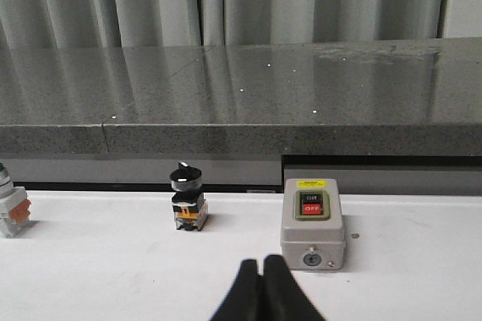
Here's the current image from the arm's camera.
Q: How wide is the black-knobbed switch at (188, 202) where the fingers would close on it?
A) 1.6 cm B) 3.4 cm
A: B
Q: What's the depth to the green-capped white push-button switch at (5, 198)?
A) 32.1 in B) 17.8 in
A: B
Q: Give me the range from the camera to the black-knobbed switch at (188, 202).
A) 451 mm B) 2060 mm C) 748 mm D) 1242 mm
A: A
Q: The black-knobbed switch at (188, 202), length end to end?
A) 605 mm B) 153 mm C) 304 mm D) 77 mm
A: D
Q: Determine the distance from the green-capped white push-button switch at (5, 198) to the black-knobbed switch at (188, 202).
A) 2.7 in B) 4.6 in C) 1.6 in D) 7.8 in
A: D
